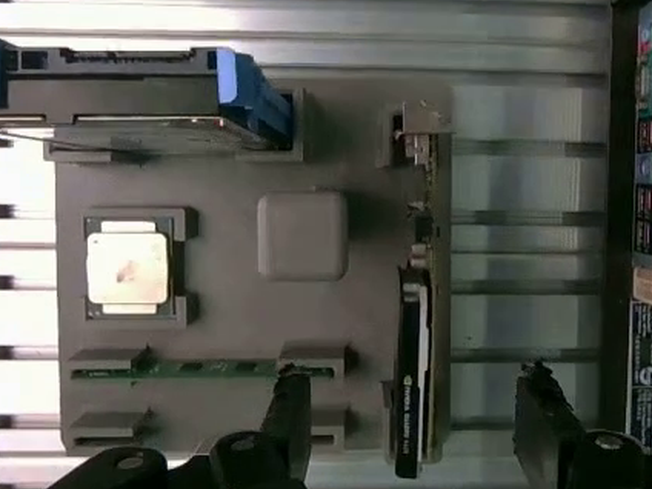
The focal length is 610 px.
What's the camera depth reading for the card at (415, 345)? 26.7 cm
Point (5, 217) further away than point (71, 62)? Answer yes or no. yes
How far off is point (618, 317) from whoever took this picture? 32.4 cm
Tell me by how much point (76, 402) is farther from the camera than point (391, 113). 6.4 cm
